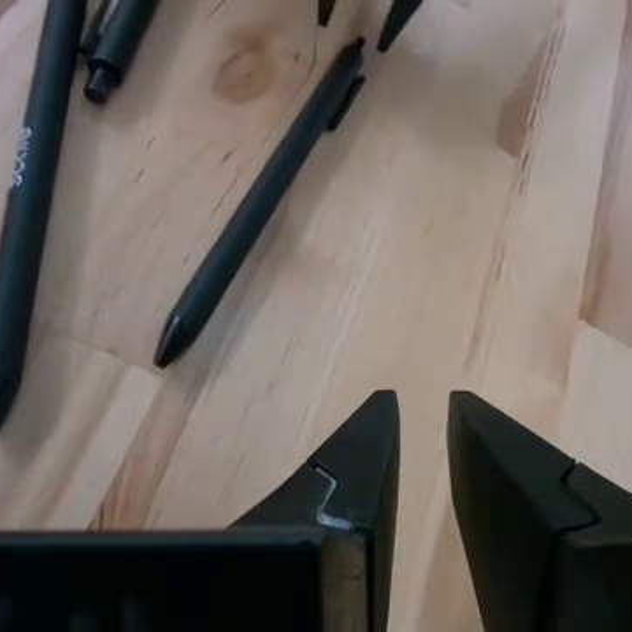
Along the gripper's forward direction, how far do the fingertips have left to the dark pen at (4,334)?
about 1.2 in
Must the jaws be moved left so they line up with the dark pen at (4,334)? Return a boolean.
true
